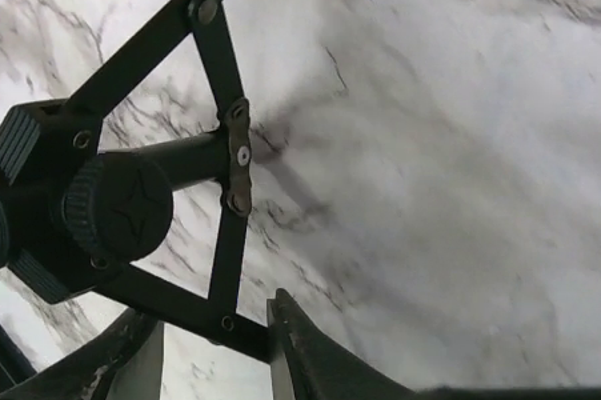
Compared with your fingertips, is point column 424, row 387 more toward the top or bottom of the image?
Bottom.
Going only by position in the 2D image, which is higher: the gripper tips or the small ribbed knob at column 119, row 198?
The small ribbed knob at column 119, row 198.
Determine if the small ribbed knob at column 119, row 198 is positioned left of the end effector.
Yes.
